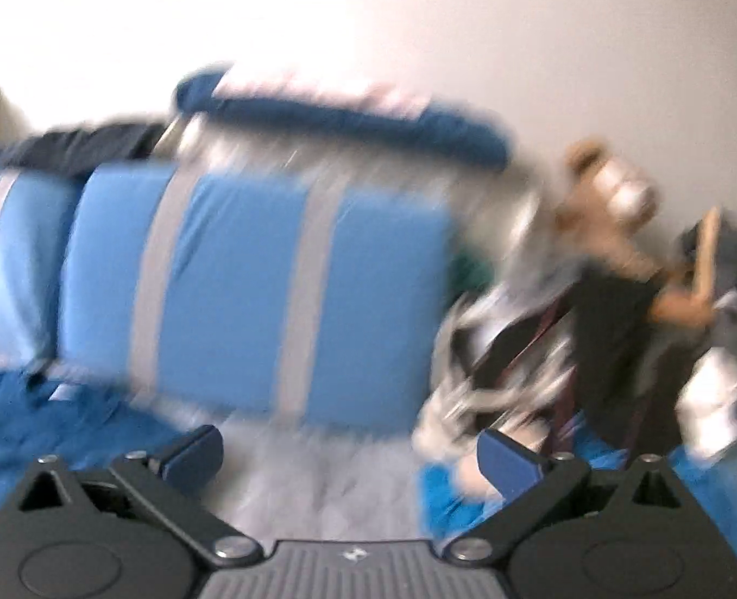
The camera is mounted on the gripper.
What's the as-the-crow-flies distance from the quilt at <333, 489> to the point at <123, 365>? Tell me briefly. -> Around 13.4 in, point to point.
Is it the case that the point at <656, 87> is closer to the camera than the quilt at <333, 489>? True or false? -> False.
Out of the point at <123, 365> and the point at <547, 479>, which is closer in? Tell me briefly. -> Going with the point at <547, 479>.
